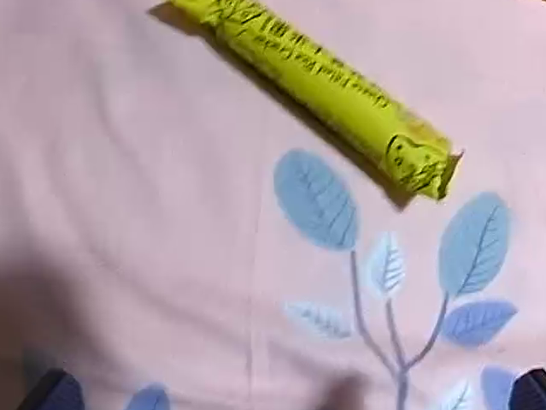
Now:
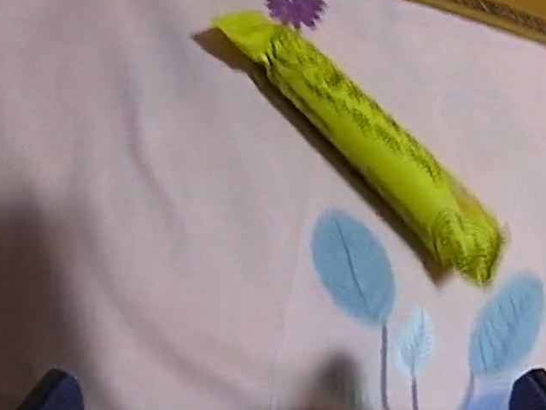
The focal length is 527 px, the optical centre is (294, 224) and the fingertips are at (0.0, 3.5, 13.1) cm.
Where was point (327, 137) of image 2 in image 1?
[278, 83]
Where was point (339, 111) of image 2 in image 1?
[287, 59]
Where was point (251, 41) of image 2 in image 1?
[198, 5]
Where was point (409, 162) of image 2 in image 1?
[357, 95]
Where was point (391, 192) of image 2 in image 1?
[344, 125]
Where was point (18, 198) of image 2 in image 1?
[0, 177]
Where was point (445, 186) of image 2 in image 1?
[393, 113]
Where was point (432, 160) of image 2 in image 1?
[379, 91]
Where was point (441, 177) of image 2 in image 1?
[388, 106]
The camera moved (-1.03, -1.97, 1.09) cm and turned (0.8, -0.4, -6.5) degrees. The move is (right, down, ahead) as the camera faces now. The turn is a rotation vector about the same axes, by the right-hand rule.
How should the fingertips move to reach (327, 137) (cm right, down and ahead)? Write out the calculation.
Same point in image 1: (278, 83)
Lens distortion: small
Corrected for the turn = (278, 83) rotated by (-0.8, 0.4, 6.5) degrees = (297, 90)
Disparity in y = 90 - 137 = -47 px
Pixels from centre = 90 - 224 = -134 px
Depth = (focal length * move down - pixels from centre * move ahead) / disparity = (527 * (-1.97) - (-134) * 1.09) / (-47) = (-1038.19 - (-146.06)) / (-47) = -892.13 / (-47) = 19.0 cm
Right of the camera = (x - centre x) * depth / focal length = (327 - 294) * 19.0 / 527 = 1.2 cm
Down from the camera = (y - centre y) * depth / focal length = (137 - 224) * 19.0 / 527 = -3.1 cm
From the fingertips = (right, down, depth) - fingertips = (1.2, -3.1, 19.0) - (0.0, 3.5, 13.1) = (1.2, -6.6, 5.9) cm
If I closed now, would that point be between the fingertips? no
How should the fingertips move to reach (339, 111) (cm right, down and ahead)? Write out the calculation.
Same point in image 1: (287, 59)
Lens distortion: too large to triangulate
Estimated depth: about 17.8 cm
Right of the camera = (x - centre x) * depth / focal length = (339 - 294) * 17.8 / 527 = 1.5 cm
Down from the camera = (y - centre y) * depth / focal length = (111 - 224) * 17.8 / 527 = -3.8 cm
From the fingertips = (right, down, depth) - fingertips = (1.5, -3.8, 17.8) - (0.0, 3.5, 13.1) = (1.5, -7.3, 4.7) cm
If I closed now, would that point be between the fingertips? no
